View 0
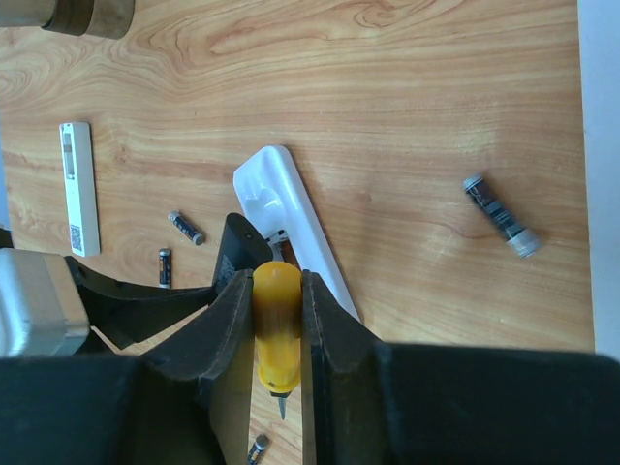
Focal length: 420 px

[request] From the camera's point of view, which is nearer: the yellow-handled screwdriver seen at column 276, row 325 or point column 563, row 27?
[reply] the yellow-handled screwdriver seen at column 276, row 325
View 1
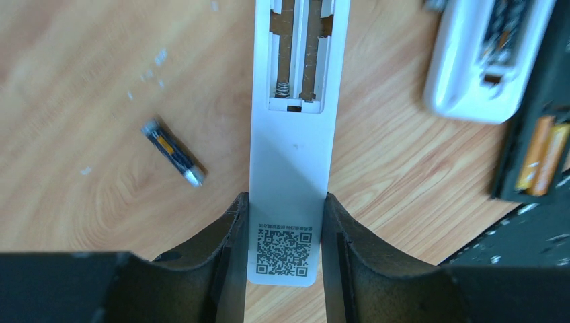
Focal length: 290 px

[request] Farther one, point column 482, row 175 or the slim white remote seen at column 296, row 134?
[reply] point column 482, row 175
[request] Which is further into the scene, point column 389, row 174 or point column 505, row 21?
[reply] point column 389, row 174
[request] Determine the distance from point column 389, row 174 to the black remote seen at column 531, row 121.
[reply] roughly 8.1 centimetres
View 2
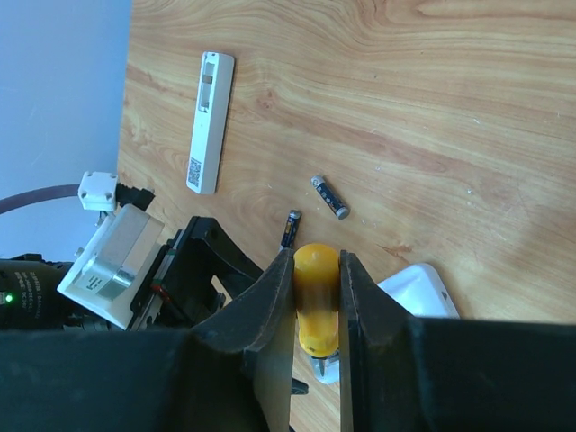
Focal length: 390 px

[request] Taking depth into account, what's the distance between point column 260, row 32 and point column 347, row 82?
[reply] roughly 13.2 centimetres
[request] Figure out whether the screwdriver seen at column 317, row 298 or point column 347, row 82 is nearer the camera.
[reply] the screwdriver seen at column 317, row 298
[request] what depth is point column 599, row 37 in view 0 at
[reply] roughly 16.5 centimetres
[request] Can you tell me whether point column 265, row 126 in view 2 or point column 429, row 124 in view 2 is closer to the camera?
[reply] point column 429, row 124 in view 2
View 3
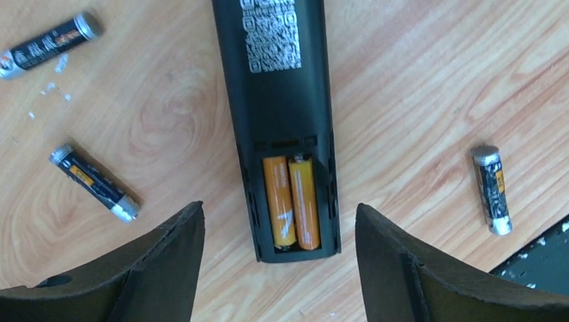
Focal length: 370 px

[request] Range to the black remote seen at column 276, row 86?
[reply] roughly 13.7 centimetres
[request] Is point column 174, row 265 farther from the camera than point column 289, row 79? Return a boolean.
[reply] false
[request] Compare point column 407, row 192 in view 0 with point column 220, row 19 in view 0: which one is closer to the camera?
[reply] point column 407, row 192 in view 0
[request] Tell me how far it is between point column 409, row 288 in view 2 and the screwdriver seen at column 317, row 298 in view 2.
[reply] roughly 12.6 centimetres
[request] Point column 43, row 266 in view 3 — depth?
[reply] roughly 18.1 centimetres
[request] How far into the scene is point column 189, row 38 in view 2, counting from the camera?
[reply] roughly 48.4 centimetres
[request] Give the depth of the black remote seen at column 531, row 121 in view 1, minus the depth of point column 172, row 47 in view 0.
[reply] -17.1 centimetres
